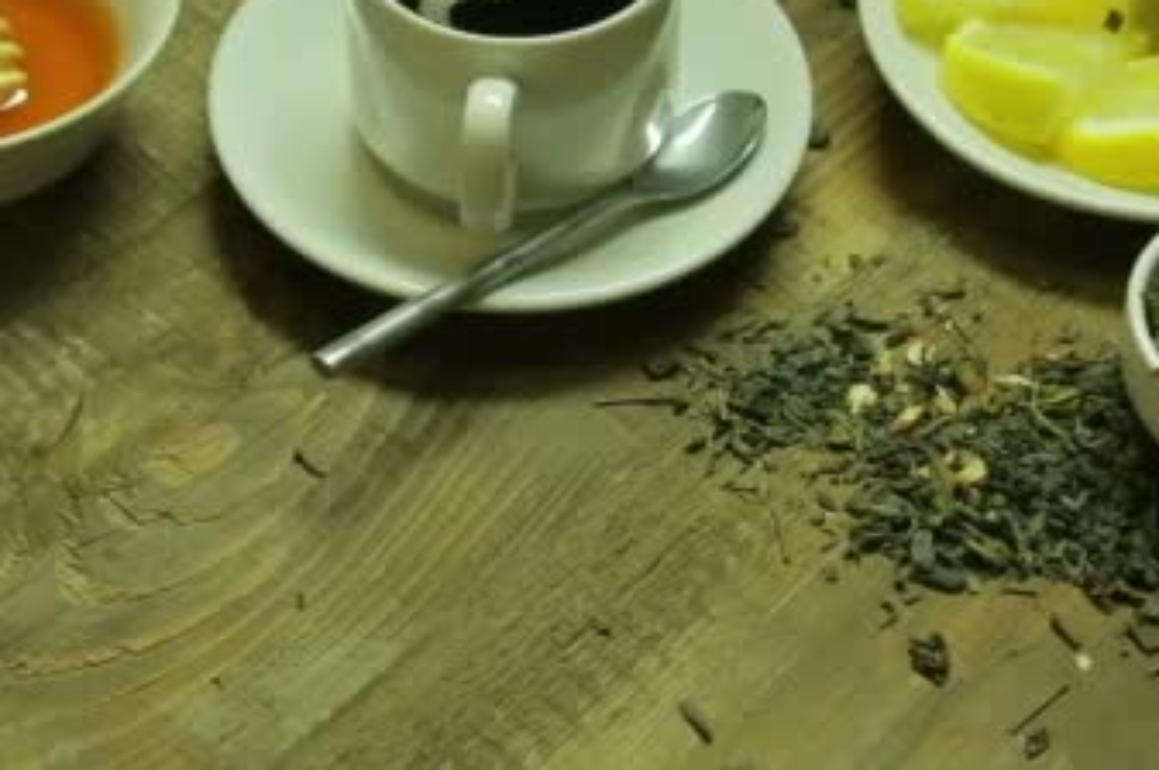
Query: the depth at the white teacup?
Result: 77.5 cm
